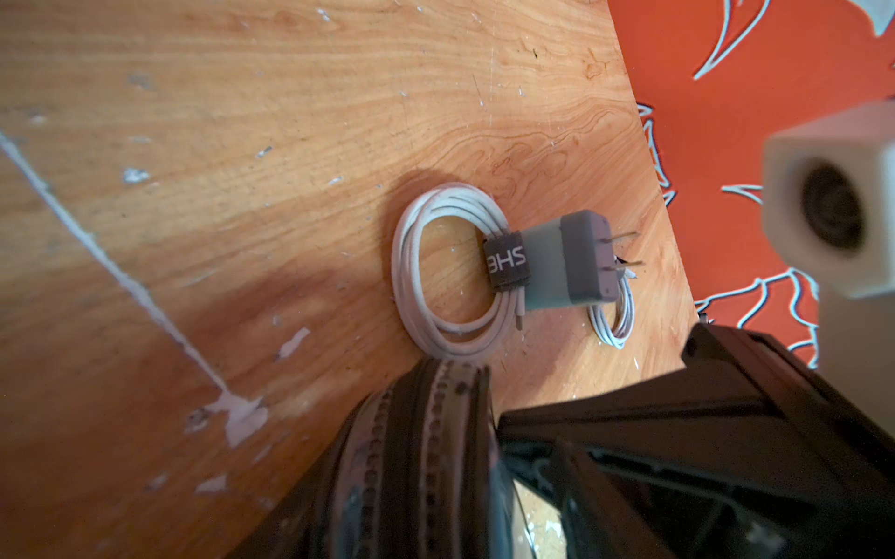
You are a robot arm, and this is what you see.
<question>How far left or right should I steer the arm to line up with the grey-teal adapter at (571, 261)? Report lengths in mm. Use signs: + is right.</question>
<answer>+55</answer>
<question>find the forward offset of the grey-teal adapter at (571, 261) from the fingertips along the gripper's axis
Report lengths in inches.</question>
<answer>2.7</answer>
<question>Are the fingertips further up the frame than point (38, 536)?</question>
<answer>yes</answer>
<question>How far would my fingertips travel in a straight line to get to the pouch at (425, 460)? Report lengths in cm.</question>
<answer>3.2</answer>
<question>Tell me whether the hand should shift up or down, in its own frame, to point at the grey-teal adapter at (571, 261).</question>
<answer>up</answer>
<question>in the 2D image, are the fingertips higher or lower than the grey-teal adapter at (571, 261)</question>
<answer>lower</answer>
